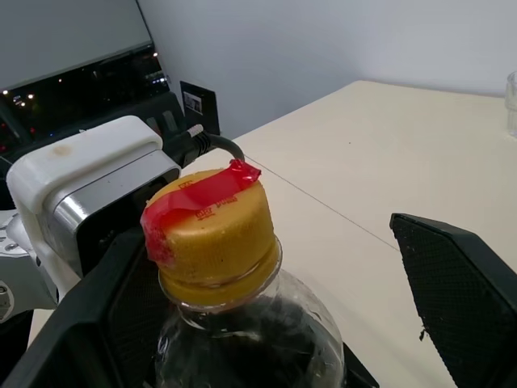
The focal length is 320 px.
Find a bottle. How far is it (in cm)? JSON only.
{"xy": [199, 248], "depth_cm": 6.4}
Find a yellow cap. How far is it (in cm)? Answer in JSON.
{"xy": [224, 248], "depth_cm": 6.5}
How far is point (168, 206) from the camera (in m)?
0.070
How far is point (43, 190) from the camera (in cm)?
9.2
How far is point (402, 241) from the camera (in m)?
0.095
